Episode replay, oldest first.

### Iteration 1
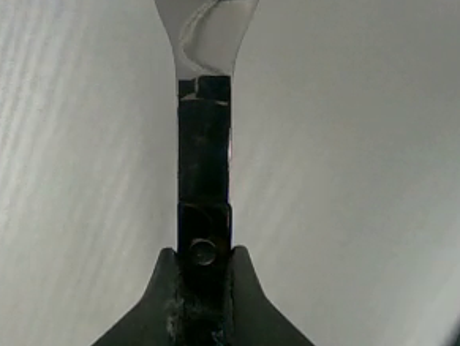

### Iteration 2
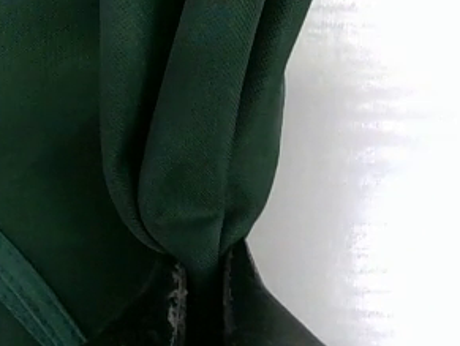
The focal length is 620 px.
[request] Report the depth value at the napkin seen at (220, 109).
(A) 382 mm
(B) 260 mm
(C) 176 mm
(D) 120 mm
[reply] D
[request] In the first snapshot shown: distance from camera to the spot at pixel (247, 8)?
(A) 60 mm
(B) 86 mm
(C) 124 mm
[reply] C
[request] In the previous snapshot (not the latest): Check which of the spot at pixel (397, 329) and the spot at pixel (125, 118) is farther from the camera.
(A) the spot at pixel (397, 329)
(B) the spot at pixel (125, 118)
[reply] A
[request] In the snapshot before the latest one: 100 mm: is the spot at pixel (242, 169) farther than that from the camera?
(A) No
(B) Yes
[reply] B
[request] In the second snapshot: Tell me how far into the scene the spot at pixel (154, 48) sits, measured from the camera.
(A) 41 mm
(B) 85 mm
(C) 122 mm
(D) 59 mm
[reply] C
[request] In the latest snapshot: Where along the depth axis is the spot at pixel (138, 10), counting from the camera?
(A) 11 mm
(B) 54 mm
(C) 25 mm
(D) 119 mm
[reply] D
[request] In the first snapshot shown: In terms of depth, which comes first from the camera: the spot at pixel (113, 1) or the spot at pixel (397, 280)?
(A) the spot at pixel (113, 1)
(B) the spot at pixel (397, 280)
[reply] A
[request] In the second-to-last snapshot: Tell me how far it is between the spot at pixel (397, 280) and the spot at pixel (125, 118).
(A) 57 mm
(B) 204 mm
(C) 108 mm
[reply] C
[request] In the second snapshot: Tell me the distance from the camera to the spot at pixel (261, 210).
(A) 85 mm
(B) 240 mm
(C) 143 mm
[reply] C
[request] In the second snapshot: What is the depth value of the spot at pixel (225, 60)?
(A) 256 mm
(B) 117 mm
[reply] B
